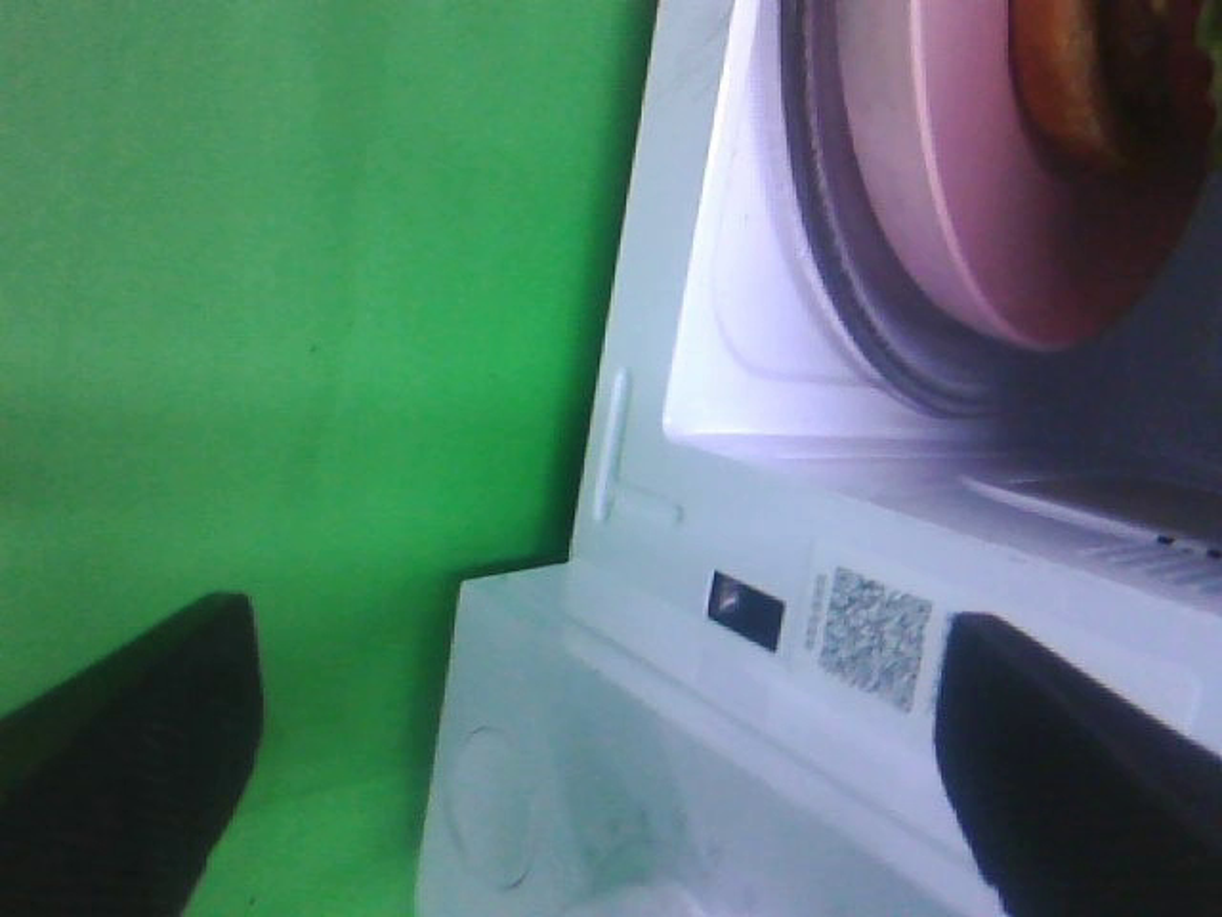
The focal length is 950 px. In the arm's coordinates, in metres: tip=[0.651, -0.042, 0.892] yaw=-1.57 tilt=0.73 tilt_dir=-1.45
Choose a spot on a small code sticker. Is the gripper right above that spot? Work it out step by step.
Small code sticker: pixel (879, 639)
Going straight down, the gripper lands at: (214, 440)
Error right in the picture ≈ 0.081 m
Error up in the picture ≈ -0.029 m
Picture right, in the arm's axes = (cos(yaw), sin(yaw)) = (cos(-1.57), sin(-1.57)) = (0.001, -1.000)
Picture up, in the arm's axes = (-sin(yaw), cos(yaw)) = (1.000, 0.001)
Move = error right × picture right + error up × picture up = 0.081 × (0.001, -1.000) + (-0.029) × (1.000, 0.001) = (-0.029, -0.081) m
Goal = tip + move = (0.651, -0.042) + (-0.029, -0.081) = (0.622, -0.123) m
Length of the move = √((-0.029)² + (-0.081)²) = 0.086 m
Lined up (within 0.02 m)? 0.086 ≥ 0.02, so no
